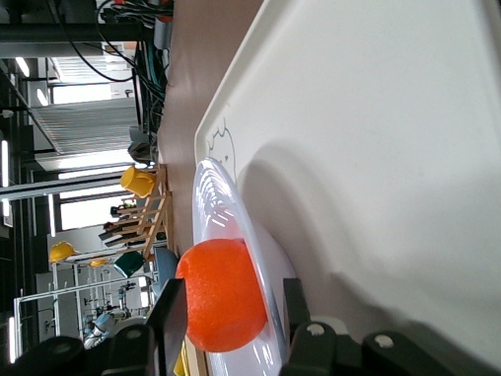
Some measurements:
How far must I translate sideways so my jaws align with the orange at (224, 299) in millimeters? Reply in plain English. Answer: That's 9 millimetres left.
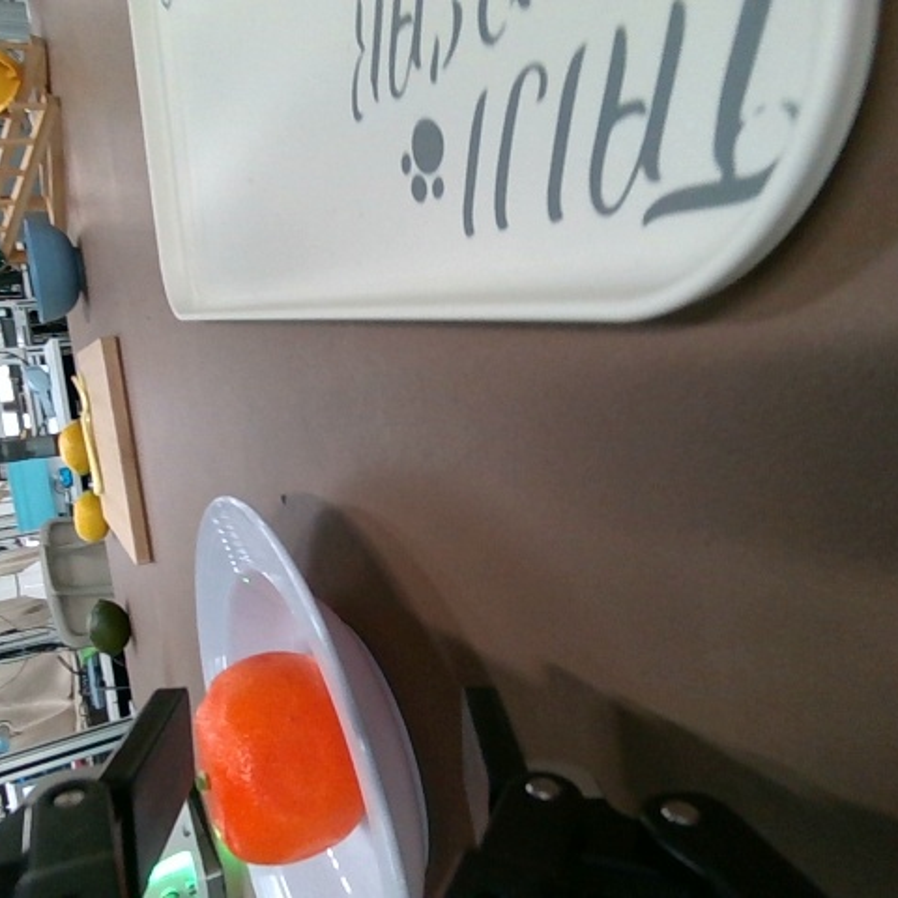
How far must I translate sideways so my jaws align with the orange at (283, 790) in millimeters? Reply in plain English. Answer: That's 16 millimetres left.
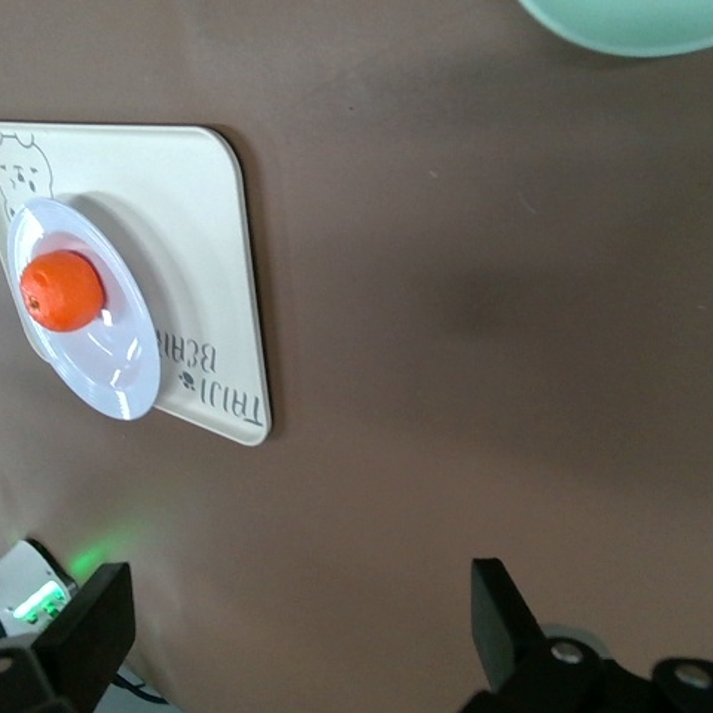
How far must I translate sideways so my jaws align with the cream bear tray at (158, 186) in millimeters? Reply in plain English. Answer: That's 132 millimetres left.
